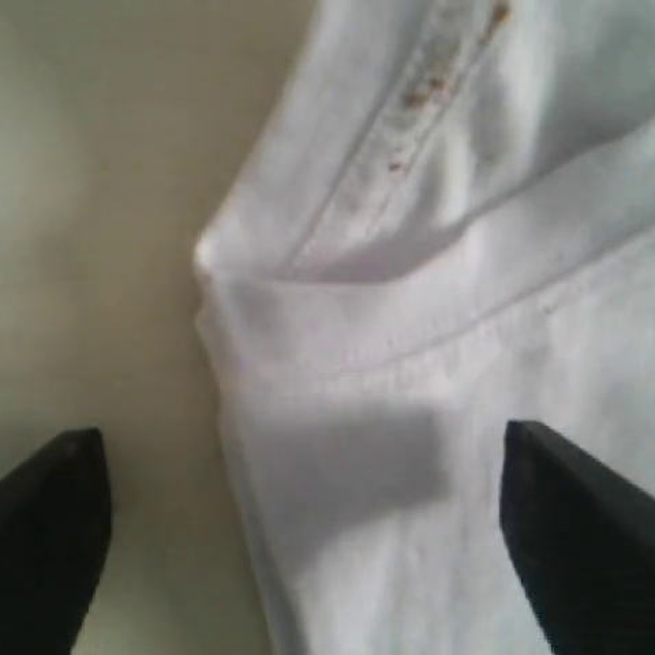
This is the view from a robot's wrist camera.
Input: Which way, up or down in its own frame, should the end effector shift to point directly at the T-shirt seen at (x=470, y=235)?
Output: You'd move up.
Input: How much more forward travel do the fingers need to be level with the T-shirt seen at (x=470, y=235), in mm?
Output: About 29 mm.
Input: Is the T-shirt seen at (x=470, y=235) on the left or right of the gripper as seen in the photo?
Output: From what I can see, right.
